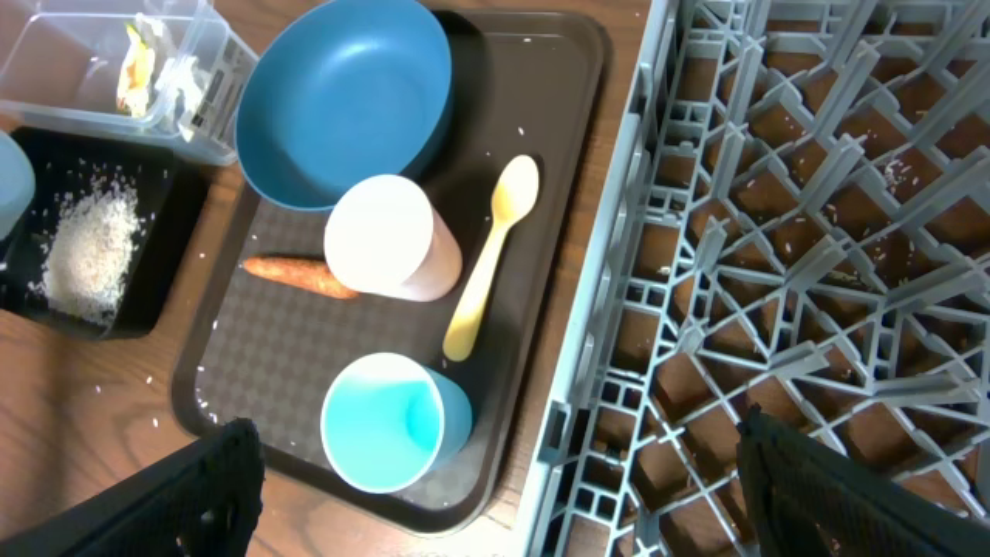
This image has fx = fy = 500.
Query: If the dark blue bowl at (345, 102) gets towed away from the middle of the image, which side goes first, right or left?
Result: left
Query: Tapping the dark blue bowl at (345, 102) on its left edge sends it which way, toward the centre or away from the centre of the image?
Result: toward the centre
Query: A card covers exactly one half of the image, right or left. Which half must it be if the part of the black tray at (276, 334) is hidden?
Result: left
